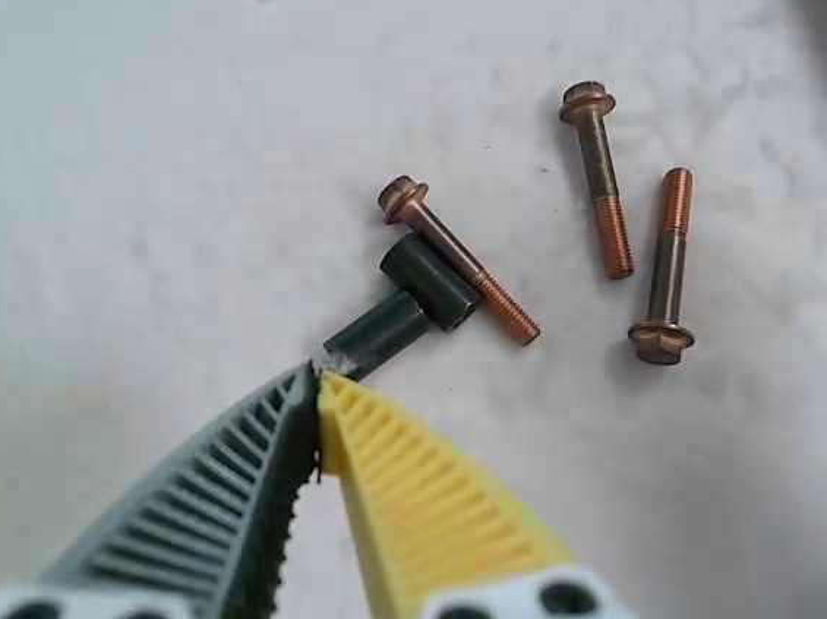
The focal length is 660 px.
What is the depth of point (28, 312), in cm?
26.1
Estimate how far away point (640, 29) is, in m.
0.278
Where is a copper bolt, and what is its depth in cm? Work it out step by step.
Location: (403, 205)
Endpoints: (388, 185), (537, 334)
Size in pixels = sqrt((537 - 388)^2 + (334 - 185)^2) = 211 px
Real size ≈ 7.8 cm
Distance = focal length * real size / size in pixels = 660 * 7.8 / 211 = 24.4 cm
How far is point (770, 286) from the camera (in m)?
0.231
